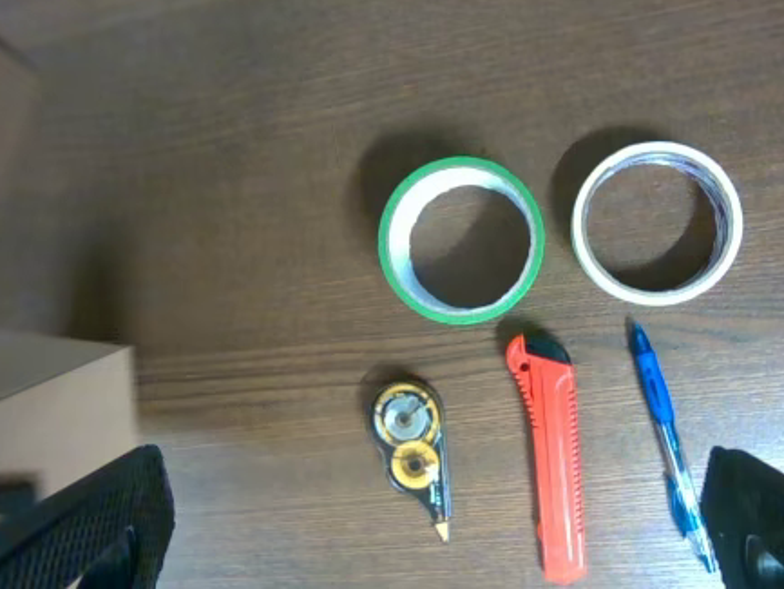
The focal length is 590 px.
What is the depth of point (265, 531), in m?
0.38
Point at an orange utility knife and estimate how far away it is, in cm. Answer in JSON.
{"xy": [542, 368], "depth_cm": 33.8}
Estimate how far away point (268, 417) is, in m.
0.38
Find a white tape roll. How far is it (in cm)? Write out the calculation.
Location: (670, 154)
Opposite edges: (658, 142), (658, 305)
Apparent size = 305 - 142 = 163 px
True size ≈ 9.0 cm
Depth = focal length * true size / apparent size = 590 * 9.0 / 163 = 32.6 cm
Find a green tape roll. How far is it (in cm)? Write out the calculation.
Location: (453, 173)
Opposite edges: (461, 156), (461, 323)
Apparent size = 323 - 156 = 167 px
True size ≈ 8.9 cm
Depth = focal length * true size / apparent size = 590 * 8.9 / 167 = 31.4 cm
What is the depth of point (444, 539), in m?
0.35
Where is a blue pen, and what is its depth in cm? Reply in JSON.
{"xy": [683, 492], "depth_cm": 33.5}
